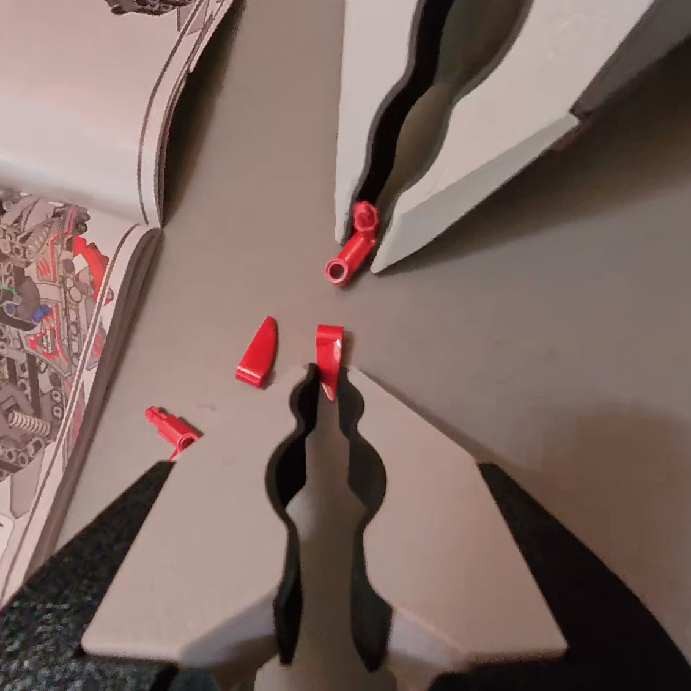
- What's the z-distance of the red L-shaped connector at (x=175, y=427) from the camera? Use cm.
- Relative to the camera, the red L-shaped connector at (x=175, y=427) sits at a depth of 15.0 cm.
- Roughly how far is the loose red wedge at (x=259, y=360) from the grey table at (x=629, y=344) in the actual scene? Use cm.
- Measured point to point, the loose red wedge at (x=259, y=360) and the grey table at (x=629, y=344) are 11.0 cm apart.
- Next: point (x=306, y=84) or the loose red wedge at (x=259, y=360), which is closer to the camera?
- Of point (x=306, y=84) and the loose red wedge at (x=259, y=360), the lower depth value goes to the loose red wedge at (x=259, y=360).
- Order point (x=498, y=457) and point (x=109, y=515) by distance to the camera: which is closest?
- Looking at point (x=498, y=457) and point (x=109, y=515), what sits nearer the lens is point (x=109, y=515).
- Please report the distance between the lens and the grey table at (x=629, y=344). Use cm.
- The camera is separated from the grey table at (x=629, y=344) by 15.1 cm.
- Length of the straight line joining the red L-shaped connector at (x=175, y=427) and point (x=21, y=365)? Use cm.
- The Euclidean distance from the red L-shaped connector at (x=175, y=427) to point (x=21, y=365) measures 5.8 cm.
